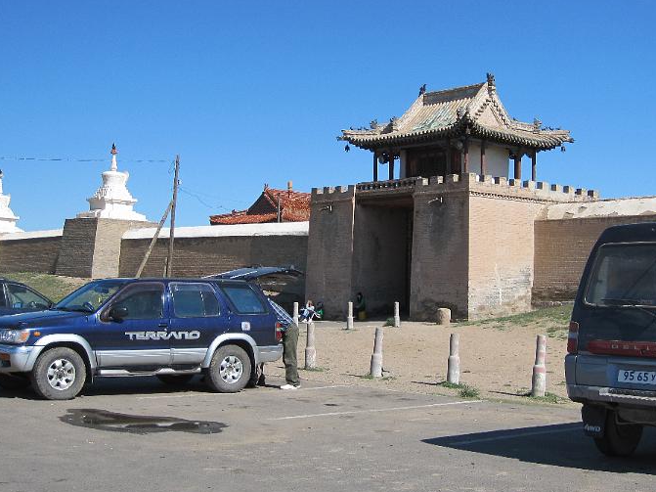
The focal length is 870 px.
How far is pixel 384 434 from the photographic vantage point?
9377mm

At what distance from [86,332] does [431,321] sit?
65.3ft

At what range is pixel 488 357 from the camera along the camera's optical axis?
19.8 meters

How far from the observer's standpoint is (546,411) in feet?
38.7

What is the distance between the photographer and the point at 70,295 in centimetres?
1299

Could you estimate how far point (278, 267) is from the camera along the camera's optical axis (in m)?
34.8

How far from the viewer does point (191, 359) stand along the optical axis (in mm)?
12500

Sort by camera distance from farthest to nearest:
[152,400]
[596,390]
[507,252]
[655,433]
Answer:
[507,252]
[152,400]
[655,433]
[596,390]

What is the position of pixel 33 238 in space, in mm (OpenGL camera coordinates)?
(-15118, 431, -45484)

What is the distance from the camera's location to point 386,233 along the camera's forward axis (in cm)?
3479

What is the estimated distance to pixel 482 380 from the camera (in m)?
15.7

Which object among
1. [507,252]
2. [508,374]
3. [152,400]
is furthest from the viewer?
[507,252]

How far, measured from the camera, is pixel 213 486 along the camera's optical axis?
22.0 ft

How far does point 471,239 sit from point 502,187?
238 cm

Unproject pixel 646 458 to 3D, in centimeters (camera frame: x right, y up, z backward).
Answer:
(308, -205, -832)

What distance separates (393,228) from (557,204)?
7.10 m

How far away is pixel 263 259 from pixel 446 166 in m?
8.51

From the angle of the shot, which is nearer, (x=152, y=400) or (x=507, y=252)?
(x=152, y=400)

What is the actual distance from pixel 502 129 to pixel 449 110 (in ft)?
9.21

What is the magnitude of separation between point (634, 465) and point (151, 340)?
681 cm

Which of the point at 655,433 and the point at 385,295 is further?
the point at 385,295

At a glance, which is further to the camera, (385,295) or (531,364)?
(385,295)

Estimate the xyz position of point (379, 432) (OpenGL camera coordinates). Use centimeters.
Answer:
(57, -202, -951)
